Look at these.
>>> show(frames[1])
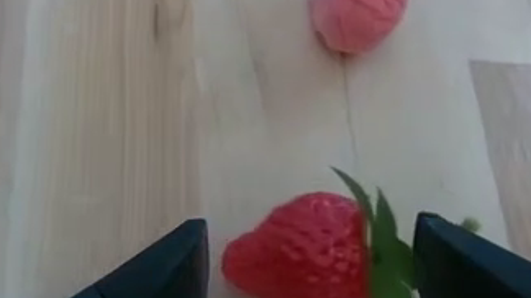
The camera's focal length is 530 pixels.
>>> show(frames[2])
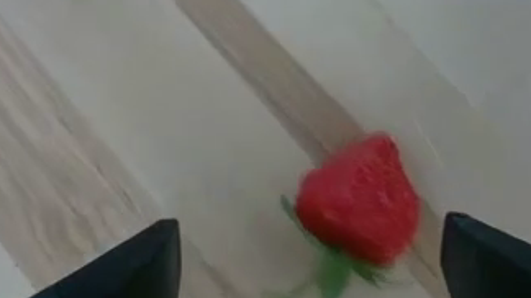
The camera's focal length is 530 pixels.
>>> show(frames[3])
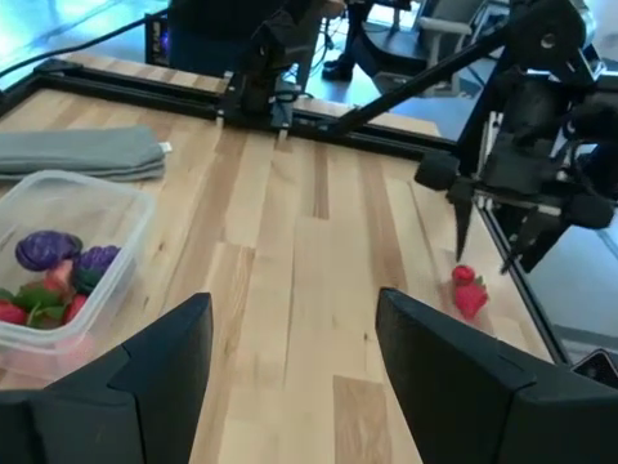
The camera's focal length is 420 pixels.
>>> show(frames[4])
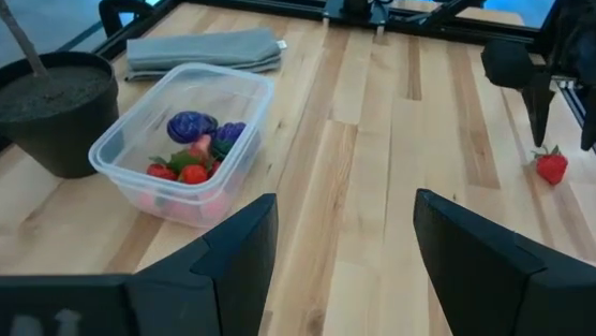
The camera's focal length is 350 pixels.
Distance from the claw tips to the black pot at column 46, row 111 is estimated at 35 centimeters.
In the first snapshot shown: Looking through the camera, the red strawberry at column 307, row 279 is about 11 centimeters away.
